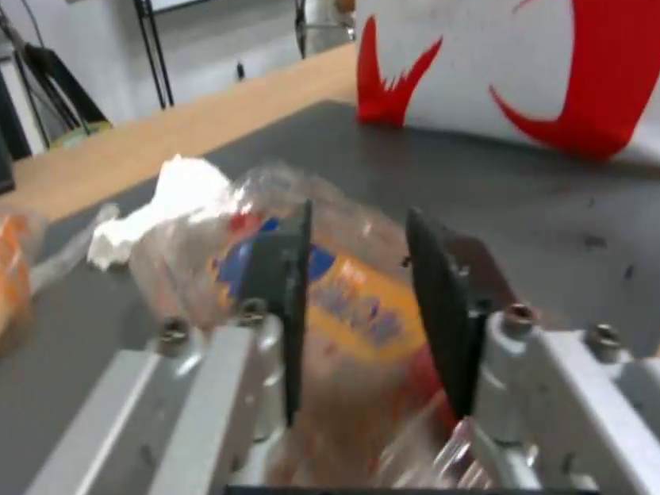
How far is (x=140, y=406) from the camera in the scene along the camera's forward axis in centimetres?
6.8

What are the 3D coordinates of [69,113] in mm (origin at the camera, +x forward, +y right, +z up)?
(1885, -1297, 500)

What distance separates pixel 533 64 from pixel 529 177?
0.060 meters

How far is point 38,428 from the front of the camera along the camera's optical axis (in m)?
0.180

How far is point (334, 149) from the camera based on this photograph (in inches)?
15.06

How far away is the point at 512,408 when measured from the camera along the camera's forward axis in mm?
81

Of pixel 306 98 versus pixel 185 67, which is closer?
pixel 306 98

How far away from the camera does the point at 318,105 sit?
19.81 inches

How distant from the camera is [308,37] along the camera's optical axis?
2.181m

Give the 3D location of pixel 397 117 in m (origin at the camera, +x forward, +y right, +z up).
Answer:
(0.392, 0.069, 0.100)

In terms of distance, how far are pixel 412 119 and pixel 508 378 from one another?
1.058 feet

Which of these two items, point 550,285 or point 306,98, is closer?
point 550,285

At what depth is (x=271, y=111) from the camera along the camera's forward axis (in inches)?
20.27

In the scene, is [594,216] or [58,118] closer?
[594,216]

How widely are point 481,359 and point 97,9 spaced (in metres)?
2.825

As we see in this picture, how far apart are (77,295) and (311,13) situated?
6.826 feet

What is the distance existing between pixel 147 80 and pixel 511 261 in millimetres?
2821

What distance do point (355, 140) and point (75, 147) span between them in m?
0.390

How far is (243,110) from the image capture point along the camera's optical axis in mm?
533

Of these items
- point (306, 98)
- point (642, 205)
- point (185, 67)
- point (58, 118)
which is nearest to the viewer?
point (642, 205)

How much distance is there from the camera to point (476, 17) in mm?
277

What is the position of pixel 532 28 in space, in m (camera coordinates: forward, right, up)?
(0.258, 0.138, 0.112)

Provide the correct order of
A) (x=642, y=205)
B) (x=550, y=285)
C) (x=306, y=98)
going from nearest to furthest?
1. (x=550, y=285)
2. (x=642, y=205)
3. (x=306, y=98)
